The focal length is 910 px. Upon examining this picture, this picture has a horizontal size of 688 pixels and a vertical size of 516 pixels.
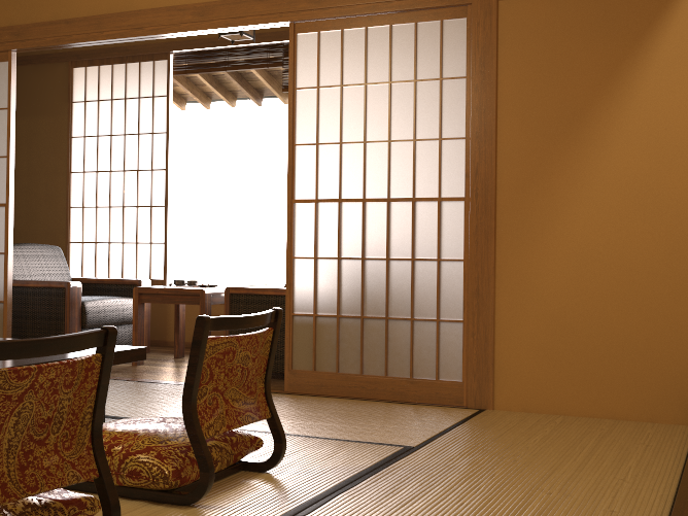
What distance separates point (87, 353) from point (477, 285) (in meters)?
1.89

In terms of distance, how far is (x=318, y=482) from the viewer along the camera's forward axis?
291cm

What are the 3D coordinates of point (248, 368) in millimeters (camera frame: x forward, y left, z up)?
(2857, 297, -344)

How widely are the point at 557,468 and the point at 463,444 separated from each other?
1.51 feet

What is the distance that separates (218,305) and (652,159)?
3748mm

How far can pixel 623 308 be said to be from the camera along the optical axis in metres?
4.08

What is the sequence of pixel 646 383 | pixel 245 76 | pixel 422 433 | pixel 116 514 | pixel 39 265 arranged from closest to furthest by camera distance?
pixel 116 514 → pixel 422 433 → pixel 646 383 → pixel 39 265 → pixel 245 76

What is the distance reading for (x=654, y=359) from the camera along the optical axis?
13.2 feet

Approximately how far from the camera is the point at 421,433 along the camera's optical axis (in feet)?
12.3

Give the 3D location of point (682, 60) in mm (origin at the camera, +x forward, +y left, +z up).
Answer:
(3978, -1481, 865)

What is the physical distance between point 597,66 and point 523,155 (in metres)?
0.52

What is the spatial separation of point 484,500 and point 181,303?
3.33 meters

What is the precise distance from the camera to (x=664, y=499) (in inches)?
109

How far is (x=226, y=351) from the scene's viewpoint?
2.72m

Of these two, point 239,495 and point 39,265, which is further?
point 39,265

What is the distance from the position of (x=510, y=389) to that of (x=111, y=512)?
2498 mm

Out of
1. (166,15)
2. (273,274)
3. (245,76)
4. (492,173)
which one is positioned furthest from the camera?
(273,274)

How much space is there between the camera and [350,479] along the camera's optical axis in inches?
116

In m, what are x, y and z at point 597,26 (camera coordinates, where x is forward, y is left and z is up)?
(4.12, -1.15, 1.05)

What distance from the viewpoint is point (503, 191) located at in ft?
14.1

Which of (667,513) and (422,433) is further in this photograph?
(422,433)

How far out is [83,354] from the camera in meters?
3.25

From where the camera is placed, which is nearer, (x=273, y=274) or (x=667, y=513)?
(x=667, y=513)
